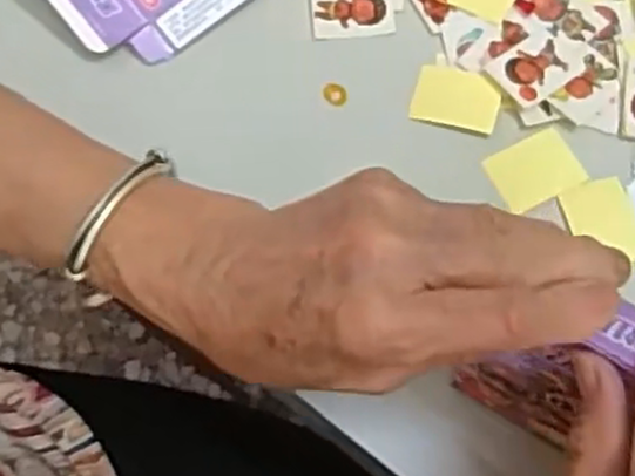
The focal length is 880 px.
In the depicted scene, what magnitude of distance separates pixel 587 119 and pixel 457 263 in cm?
17.3

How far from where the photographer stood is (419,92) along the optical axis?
41.1cm

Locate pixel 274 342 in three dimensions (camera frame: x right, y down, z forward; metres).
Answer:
(-0.013, 0.031, 0.275)

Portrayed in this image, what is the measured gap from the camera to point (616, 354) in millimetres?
276

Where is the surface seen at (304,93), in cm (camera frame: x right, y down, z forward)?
(-0.6, -7.1, 42.0)

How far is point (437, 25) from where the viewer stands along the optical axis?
424 mm

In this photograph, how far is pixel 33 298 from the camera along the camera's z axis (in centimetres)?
106.5

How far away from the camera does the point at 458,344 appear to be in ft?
0.838

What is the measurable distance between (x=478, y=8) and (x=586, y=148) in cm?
8.8

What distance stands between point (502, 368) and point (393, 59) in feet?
0.544

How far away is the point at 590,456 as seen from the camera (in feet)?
0.882

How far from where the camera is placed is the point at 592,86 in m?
0.407

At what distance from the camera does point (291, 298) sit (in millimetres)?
272

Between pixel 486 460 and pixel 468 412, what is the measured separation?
0.065 feet

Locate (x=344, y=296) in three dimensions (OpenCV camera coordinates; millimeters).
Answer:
(8, 16, 259)

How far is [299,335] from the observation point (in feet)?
0.879
